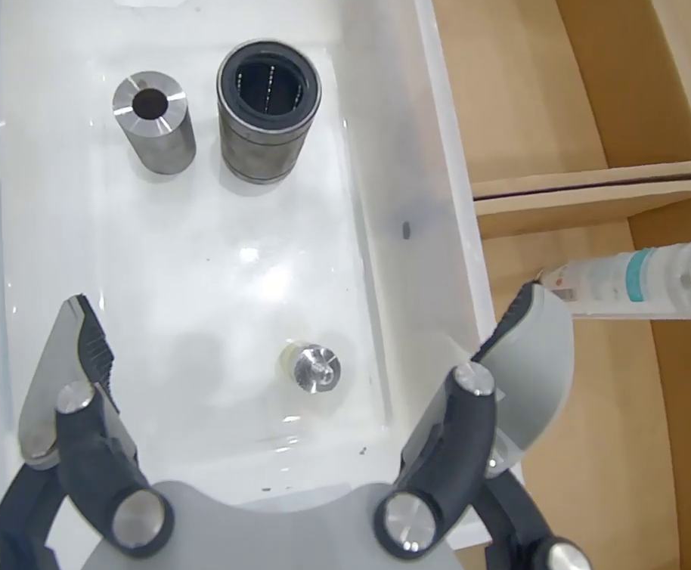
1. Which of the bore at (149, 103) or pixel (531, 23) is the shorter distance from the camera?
The bore at (149, 103)
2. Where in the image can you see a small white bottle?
(654, 277)
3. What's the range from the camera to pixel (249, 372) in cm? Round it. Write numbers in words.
Twenty-two centimetres
